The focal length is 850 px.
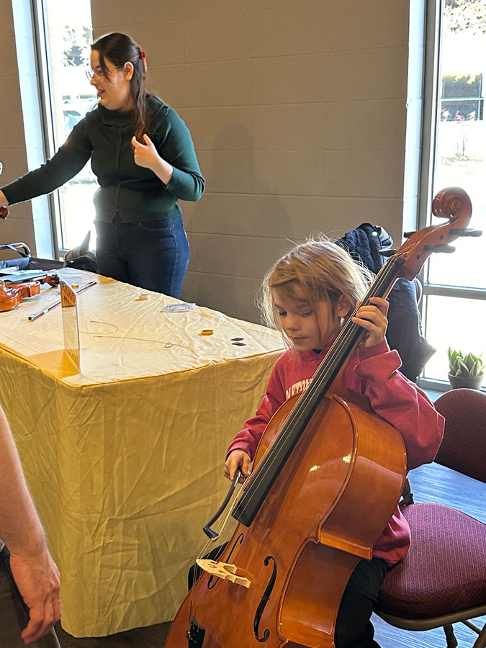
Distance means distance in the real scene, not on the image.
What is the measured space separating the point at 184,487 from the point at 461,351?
2117mm

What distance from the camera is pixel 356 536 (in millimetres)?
1388

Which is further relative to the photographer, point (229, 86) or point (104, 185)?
point (229, 86)

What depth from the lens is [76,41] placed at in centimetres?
523

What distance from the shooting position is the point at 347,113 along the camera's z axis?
3912mm

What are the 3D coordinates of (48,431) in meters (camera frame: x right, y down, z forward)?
(-0.48, 0.27, 2.05)

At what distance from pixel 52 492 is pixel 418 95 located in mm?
2566

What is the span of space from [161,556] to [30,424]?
1.59ft

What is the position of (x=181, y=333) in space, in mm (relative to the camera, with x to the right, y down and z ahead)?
(-172, 26, 2341)

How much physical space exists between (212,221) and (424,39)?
1.39 meters

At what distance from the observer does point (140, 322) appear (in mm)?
2455

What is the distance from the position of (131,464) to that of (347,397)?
0.63 m

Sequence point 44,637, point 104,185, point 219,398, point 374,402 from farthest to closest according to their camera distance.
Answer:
point 104,185 → point 219,398 → point 374,402 → point 44,637

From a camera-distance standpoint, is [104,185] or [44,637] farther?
[104,185]

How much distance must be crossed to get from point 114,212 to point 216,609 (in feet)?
6.84

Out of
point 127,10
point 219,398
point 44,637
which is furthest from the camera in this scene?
point 127,10

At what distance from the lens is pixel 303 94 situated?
404 centimetres

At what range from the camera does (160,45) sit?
4.55 metres

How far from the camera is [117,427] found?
1.94m

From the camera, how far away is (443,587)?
1.54 meters

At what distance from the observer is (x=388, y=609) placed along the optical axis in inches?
60.6

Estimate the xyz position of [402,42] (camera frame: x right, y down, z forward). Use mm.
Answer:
(675, -1188, 3710)

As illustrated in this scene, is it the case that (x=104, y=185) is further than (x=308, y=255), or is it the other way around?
(x=104, y=185)
